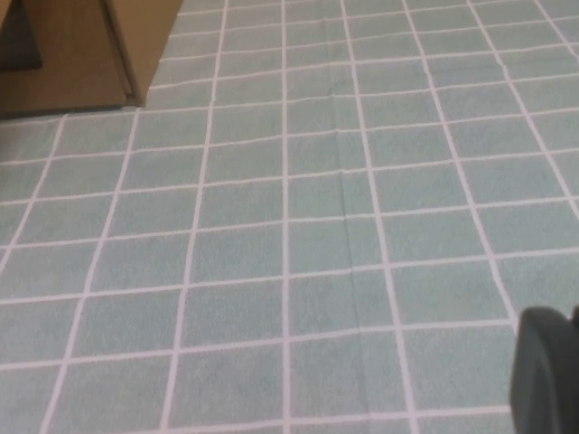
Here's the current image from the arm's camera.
Prompt: At what distance from the camera does pixel x=211, y=15 appear (cm)? No need to be exact. Leave out the unit.
Response: 58

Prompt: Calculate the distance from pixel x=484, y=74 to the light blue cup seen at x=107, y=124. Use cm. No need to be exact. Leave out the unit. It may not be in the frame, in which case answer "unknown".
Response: unknown

Prompt: Can you tell how far the box is from the camera (cm)? No need to be exact. Leave out the unit. It may not be in the frame, in which case answer "unknown".
Response: 46

Prompt: Range to pixel x=381, y=370 (cm)? No need to be exact. Leave out the unit.
Response: 27

